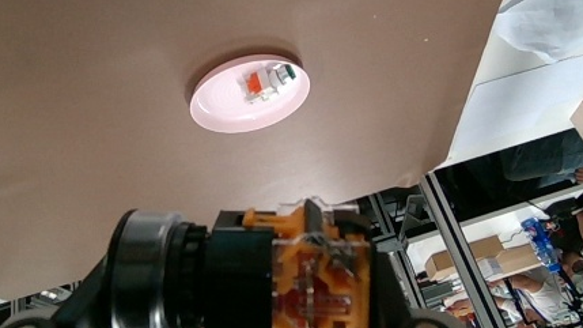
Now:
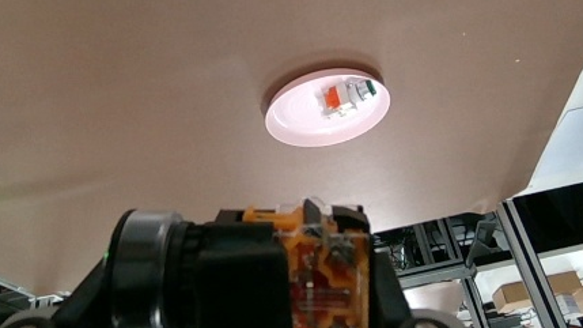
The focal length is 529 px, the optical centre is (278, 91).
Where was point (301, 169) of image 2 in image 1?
[230, 156]
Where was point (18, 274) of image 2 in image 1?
out of view
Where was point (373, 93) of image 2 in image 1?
[292, 77]
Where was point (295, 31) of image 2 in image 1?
[212, 20]
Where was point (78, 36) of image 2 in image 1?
out of view
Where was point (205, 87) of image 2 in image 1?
[127, 79]
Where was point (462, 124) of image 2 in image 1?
[381, 103]
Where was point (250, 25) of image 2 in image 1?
[167, 15]
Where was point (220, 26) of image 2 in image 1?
[137, 18]
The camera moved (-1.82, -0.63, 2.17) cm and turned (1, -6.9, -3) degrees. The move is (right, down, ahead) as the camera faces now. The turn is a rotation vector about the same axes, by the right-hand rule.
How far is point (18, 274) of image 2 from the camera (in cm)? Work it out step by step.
Same point in image 1: out of view, so can't triangulate
Depth by eye ≈ 112.7 cm
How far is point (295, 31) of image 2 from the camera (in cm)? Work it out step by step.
Same point in image 1: (212, 20)
Lens distortion: small
Corrected for the turn = (212, 20) rotated by (-1, 6.9, 3) degrees = (280, 28)
Shift in x = 280 − 295 = -15 px
Pixels from centre = 280 − 278 = 2 px
Depth = (focal length × move right − pixels from centre × move ahead) ÷ shift = (529 × (-1.82) − 2 × 2.17) ÷ (-15) = (-962.78 − 4.34) ÷ (-15) = -967.12 ÷ (-15) = 64.5 cm
